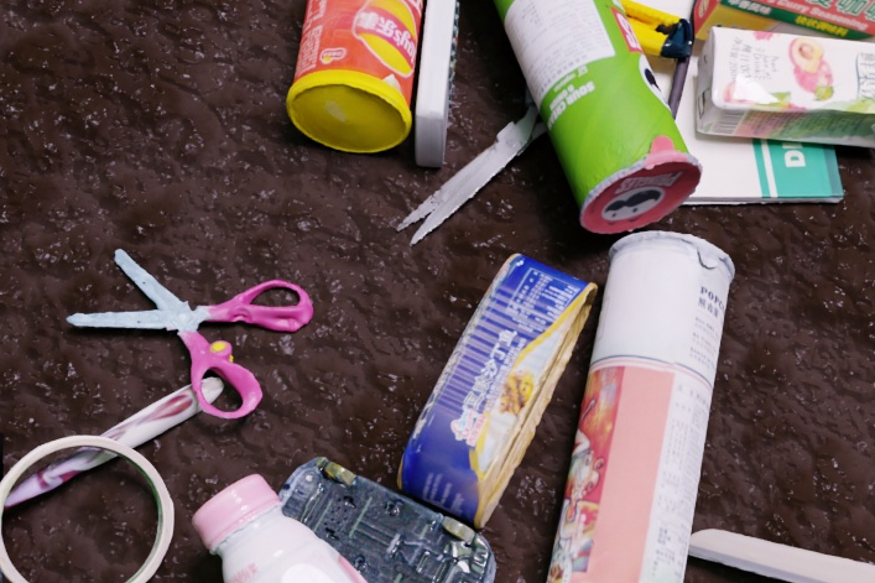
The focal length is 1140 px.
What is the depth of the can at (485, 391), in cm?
59.8
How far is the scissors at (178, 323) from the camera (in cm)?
62.5
